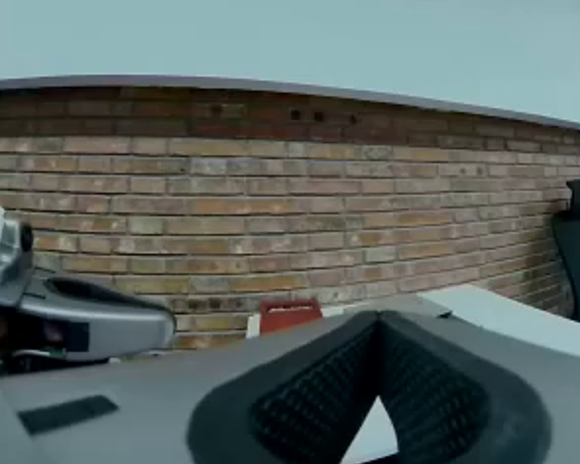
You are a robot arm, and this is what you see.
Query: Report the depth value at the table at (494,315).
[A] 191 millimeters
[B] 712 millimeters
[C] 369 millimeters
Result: [B] 712 millimeters
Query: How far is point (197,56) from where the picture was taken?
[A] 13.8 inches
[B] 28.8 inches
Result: [B] 28.8 inches
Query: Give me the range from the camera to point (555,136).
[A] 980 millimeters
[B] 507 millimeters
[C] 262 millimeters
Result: [A] 980 millimeters
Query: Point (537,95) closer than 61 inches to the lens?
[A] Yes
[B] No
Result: [A] Yes
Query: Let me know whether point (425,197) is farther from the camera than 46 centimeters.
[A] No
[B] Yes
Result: [B] Yes
